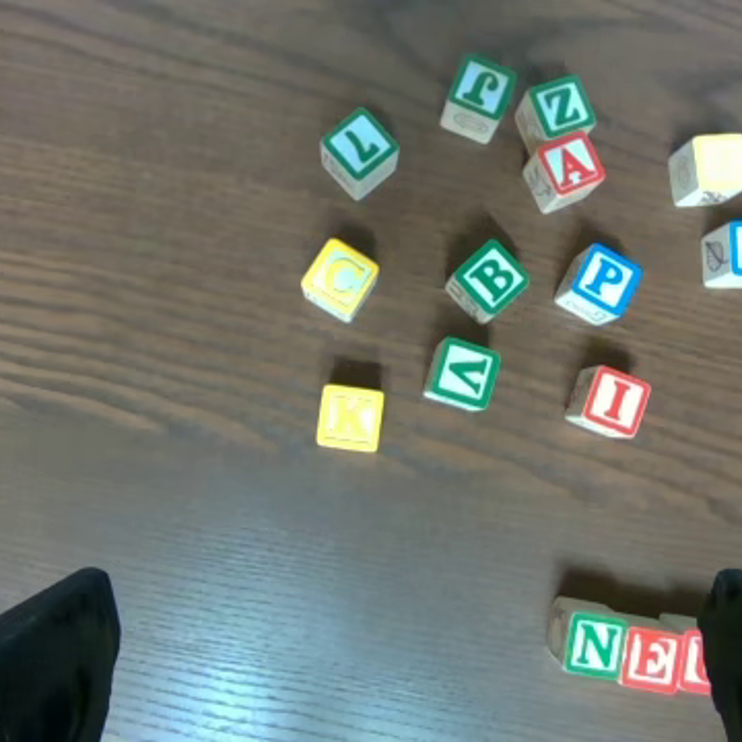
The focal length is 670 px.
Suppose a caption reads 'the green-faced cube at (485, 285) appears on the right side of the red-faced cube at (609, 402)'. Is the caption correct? no
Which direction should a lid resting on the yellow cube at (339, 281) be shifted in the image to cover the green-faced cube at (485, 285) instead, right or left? right
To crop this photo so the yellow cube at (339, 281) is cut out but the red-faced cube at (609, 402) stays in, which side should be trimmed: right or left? left
